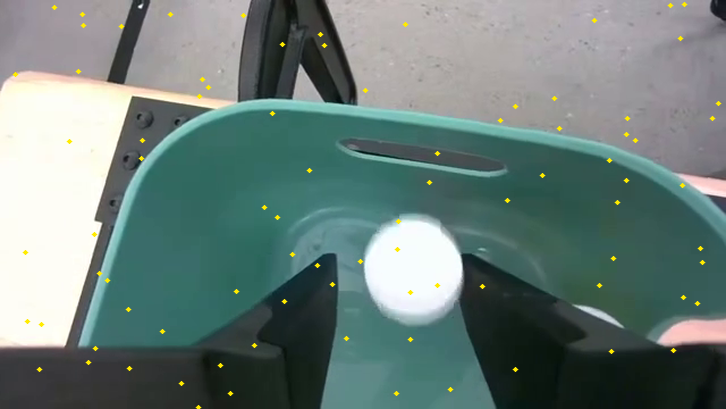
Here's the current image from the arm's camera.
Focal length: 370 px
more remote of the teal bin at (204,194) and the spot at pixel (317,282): The teal bin at (204,194).
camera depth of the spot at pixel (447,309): 94 mm.
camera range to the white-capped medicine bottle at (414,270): 96 mm.
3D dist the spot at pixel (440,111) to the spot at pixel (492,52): 222 mm.
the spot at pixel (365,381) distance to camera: 154 mm.
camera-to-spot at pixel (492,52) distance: 1016 mm.
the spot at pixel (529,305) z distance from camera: 72 mm.
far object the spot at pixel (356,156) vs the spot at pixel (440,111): The spot at pixel (440,111).
